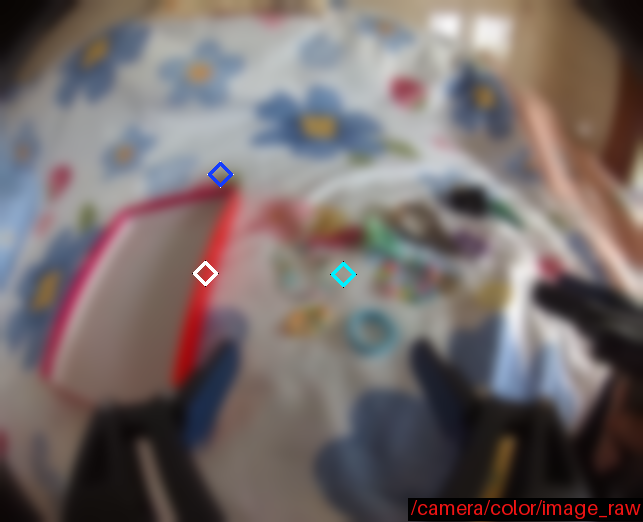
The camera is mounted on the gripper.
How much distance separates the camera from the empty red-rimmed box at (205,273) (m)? 0.207 metres
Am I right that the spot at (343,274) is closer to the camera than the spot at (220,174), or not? yes
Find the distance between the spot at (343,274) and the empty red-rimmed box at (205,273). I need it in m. 0.129 metres
